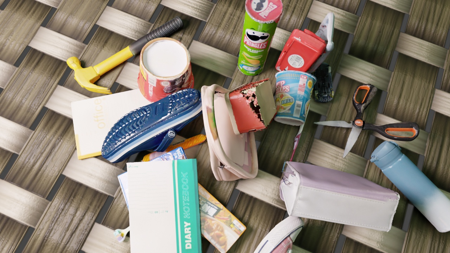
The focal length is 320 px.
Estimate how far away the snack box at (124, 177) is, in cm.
71.1
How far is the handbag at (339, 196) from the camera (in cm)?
67.0
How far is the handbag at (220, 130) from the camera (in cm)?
65.3
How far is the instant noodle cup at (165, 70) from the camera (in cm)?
74.6
